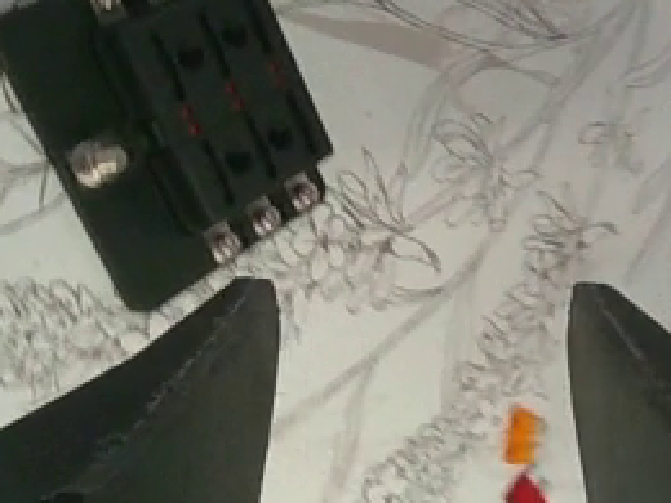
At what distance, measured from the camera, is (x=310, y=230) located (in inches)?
12.26

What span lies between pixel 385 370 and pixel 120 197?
0.107 m

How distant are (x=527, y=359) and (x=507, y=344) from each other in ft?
0.039

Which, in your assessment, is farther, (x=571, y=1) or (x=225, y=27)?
(x=571, y=1)

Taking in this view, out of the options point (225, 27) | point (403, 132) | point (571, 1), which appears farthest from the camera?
point (571, 1)

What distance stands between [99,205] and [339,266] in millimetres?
82

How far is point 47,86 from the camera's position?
0.259 m

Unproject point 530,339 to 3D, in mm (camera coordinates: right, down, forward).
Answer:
(72, 32, 369)

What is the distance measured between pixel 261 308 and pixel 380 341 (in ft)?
0.627

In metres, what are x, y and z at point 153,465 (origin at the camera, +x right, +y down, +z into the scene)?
(-0.015, 0.018, 0.090)

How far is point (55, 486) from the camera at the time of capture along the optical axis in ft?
0.257

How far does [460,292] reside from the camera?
34.8cm

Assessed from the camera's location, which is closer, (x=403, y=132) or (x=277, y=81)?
(x=277, y=81)

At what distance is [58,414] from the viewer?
0.319 feet

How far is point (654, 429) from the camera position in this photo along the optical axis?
0.090 metres

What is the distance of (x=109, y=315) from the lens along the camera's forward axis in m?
0.274

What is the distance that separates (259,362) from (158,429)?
0.047 meters

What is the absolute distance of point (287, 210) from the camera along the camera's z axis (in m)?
0.299

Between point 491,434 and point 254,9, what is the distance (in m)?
0.172

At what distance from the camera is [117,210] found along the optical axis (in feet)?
0.883

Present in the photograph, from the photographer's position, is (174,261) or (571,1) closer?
(174,261)

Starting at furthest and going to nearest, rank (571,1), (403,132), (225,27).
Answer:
(571,1) > (403,132) > (225,27)

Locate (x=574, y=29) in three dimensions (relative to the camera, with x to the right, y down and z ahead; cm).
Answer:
(9.4, -8.7, 38.4)
